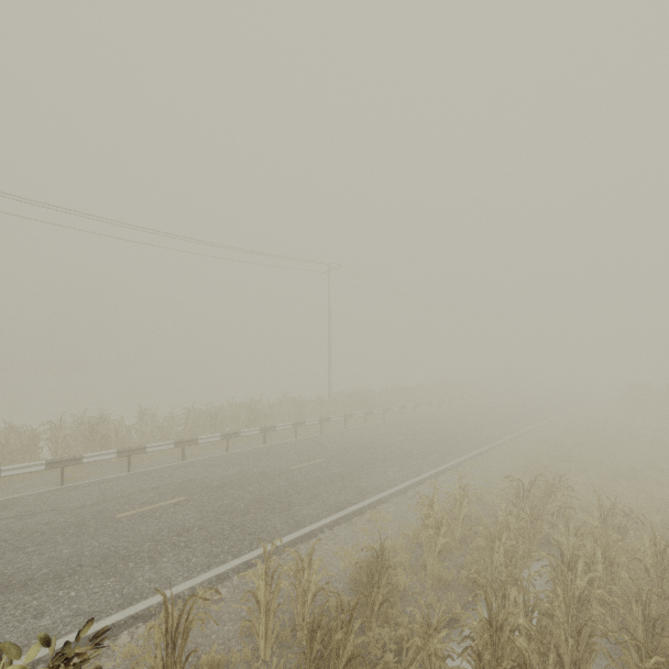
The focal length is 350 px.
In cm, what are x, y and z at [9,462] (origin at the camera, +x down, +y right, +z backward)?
(460, -1153, -1257)

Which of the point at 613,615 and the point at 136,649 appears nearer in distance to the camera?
the point at 136,649

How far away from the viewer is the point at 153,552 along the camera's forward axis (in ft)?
25.4

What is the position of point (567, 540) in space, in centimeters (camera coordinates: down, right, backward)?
(448, 502, -750)

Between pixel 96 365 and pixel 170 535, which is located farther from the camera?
pixel 96 365

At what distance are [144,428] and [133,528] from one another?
362 inches

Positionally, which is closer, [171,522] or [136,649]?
[136,649]

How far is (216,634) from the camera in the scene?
5881 mm

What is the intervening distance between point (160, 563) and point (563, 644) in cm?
735

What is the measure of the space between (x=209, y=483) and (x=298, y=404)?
33.6 feet

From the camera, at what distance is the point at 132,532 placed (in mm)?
8479

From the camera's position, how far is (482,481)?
44.1 feet

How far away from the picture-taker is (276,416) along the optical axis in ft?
77.5

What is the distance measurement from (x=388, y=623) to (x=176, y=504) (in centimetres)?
686

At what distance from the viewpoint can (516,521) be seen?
28.3 feet

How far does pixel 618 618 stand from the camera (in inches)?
246

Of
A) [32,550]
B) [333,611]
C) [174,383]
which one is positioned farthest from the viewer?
[174,383]

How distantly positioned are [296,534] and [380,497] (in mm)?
3452

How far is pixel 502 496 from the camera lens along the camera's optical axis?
11572 millimetres

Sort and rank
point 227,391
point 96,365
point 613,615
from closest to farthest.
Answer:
point 613,615, point 227,391, point 96,365

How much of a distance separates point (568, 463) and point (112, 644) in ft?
54.4

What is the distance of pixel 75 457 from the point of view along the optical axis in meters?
11.7
